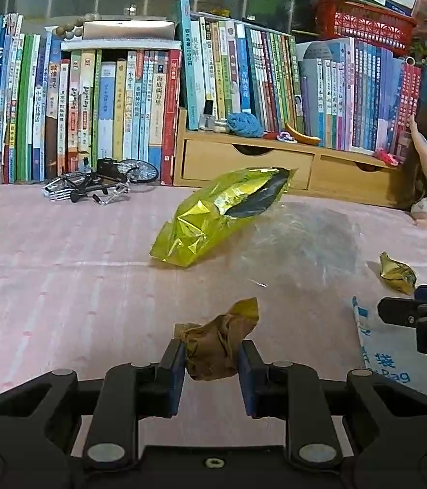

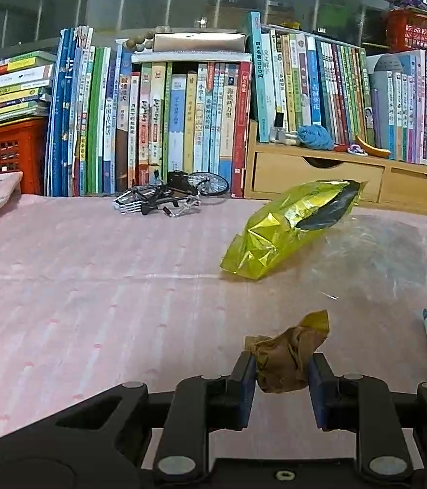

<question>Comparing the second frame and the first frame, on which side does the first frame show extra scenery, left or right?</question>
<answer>Right.</answer>
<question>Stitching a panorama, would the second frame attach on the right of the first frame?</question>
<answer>No.</answer>
